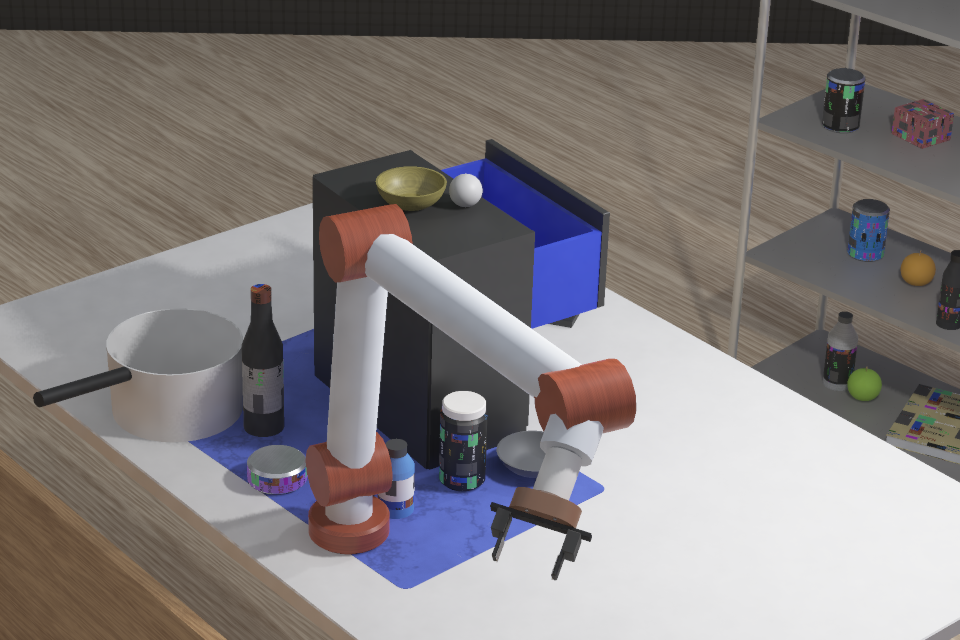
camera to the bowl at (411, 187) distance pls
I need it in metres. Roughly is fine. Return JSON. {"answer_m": 3.2}
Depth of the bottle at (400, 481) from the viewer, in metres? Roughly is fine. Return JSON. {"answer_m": 3.1}
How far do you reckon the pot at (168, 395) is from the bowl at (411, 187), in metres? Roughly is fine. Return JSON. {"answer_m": 0.5}
